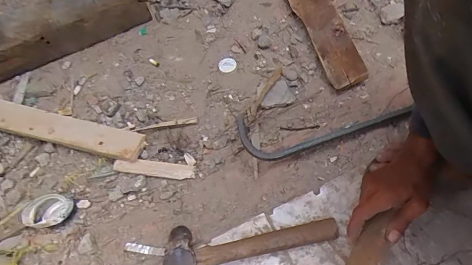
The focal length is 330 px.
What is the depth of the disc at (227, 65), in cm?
73.7
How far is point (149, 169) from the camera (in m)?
0.613
